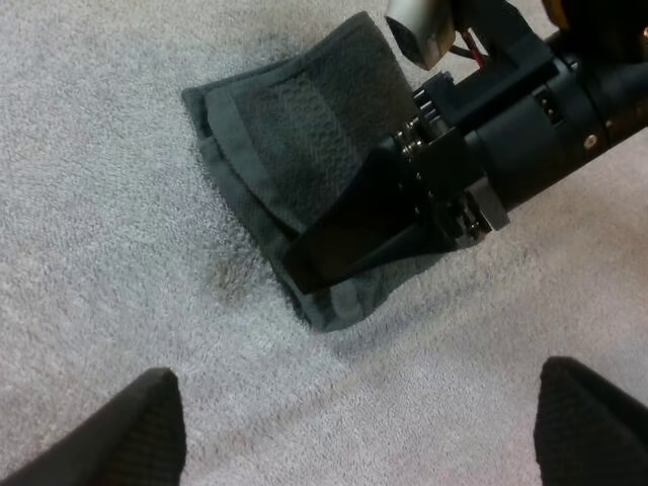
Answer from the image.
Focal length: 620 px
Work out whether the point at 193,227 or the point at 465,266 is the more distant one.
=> point at 465,266
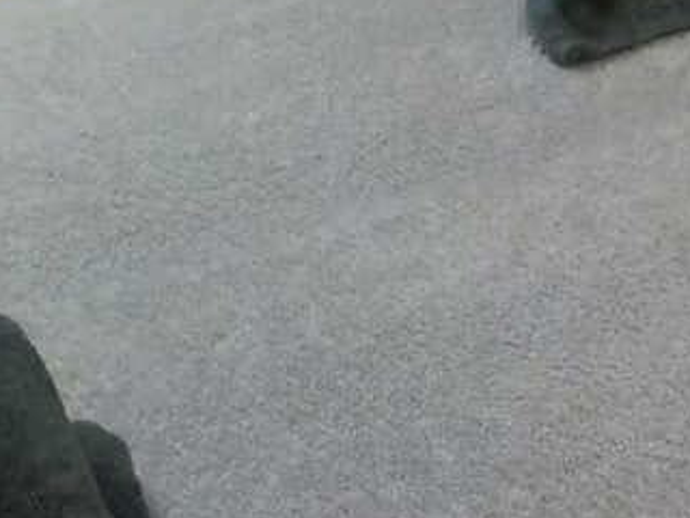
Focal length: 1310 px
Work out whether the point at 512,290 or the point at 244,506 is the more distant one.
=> point at 512,290
